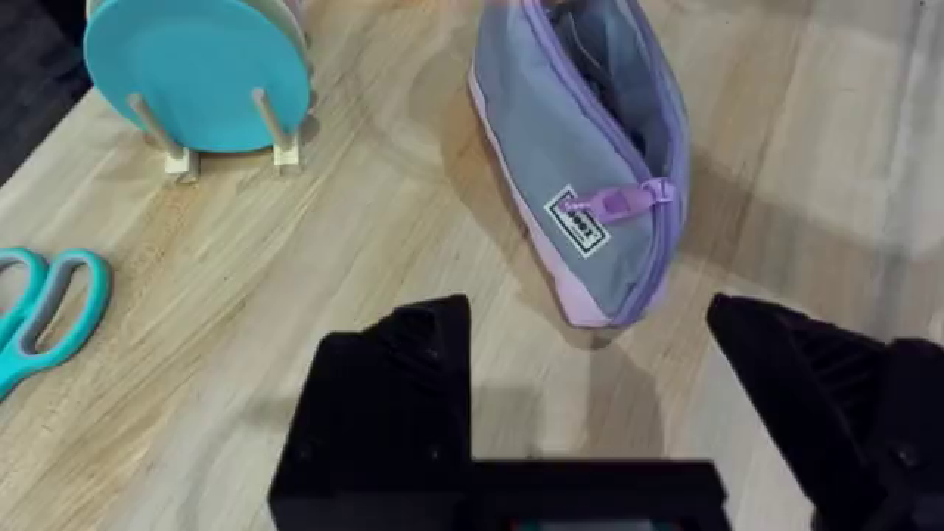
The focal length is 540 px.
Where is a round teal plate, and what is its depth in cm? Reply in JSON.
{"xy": [188, 52], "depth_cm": 29.0}
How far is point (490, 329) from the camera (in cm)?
33.9
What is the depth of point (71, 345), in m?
0.307
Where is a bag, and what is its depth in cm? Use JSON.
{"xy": [571, 81], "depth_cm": 28.3}
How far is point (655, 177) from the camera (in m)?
0.276
